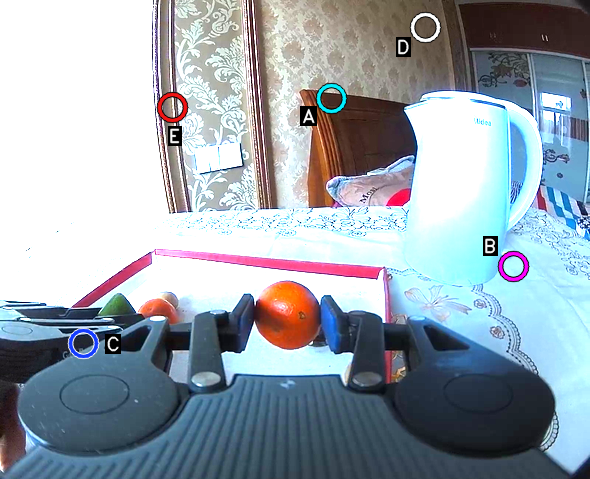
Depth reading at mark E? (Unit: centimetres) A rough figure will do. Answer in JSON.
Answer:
{"value_cm": 80}
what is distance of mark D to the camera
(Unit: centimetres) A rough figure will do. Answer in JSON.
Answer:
{"value_cm": 158}
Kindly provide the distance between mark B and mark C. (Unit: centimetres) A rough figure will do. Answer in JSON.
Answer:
{"value_cm": 48}
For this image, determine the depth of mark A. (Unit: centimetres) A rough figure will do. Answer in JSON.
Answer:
{"value_cm": 117}
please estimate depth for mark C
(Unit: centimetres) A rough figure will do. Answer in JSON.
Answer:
{"value_cm": 10}
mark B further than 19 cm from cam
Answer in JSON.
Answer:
{"value": true}
